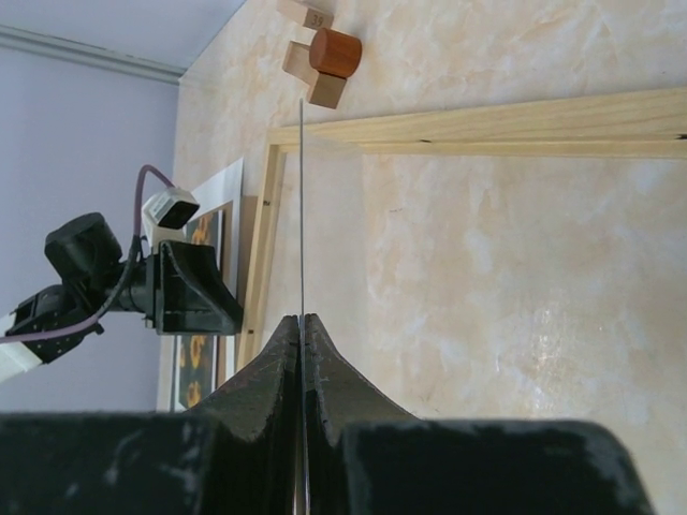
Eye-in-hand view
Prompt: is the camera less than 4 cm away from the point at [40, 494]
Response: yes

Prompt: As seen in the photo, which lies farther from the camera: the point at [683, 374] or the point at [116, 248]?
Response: point at [116, 248]

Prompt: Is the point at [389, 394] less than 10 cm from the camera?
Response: no

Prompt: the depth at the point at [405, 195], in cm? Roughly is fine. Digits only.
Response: 29

